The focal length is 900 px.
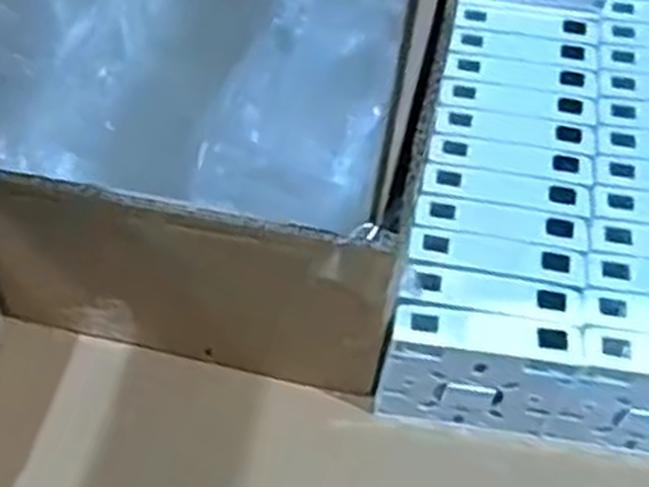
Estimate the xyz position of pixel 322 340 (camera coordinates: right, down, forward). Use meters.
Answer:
(-0.002, 0.048, 0.460)

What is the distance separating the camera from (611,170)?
19.78 inches

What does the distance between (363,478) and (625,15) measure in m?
0.32

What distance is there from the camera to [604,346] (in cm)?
44.8

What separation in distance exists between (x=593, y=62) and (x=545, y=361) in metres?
0.20

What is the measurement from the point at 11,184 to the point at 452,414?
0.26 m

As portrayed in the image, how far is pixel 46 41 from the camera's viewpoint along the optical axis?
17.91 inches

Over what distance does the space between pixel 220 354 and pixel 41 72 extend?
183 mm

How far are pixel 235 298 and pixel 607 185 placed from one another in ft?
0.67

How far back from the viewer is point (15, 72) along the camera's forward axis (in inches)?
17.23

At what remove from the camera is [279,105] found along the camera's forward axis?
492 millimetres

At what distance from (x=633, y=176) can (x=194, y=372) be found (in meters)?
0.26

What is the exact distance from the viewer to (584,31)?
1.835 feet

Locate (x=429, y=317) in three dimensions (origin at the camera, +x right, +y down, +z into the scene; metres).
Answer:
(0.049, 0.034, 0.444)

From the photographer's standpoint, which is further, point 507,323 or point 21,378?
point 21,378

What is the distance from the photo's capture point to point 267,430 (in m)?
0.49

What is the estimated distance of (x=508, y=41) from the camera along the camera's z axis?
552mm

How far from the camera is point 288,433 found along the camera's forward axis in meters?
0.49

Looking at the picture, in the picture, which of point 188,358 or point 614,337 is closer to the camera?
point 614,337

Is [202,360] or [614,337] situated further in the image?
[202,360]

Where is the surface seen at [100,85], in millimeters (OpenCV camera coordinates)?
(-121, -85, 471)
